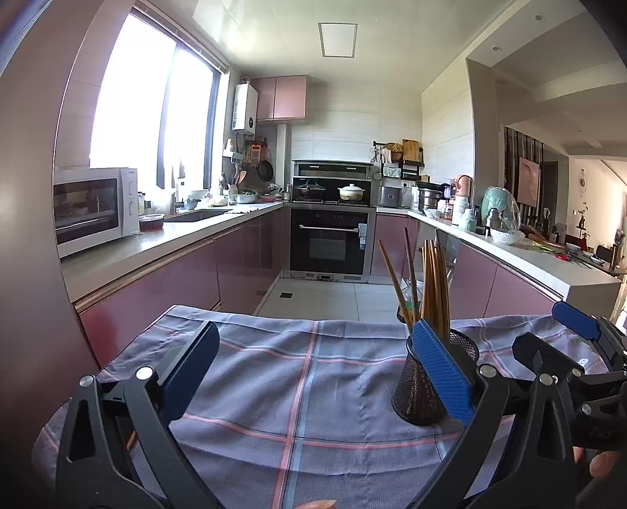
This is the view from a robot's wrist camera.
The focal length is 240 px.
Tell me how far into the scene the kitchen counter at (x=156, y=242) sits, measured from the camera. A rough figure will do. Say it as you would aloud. Sixty-five centimetres
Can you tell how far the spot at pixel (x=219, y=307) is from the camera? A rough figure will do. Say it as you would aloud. One hundred ten centimetres
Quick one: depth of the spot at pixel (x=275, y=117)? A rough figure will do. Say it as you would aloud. Two hundred thirty-eight centimetres
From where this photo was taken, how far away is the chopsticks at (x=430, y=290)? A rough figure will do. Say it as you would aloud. Twenty-eight centimetres
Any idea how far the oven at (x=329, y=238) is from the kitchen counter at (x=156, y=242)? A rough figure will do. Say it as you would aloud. One hundred eighty-eight centimetres
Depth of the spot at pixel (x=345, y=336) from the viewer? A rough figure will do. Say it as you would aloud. Forty centimetres
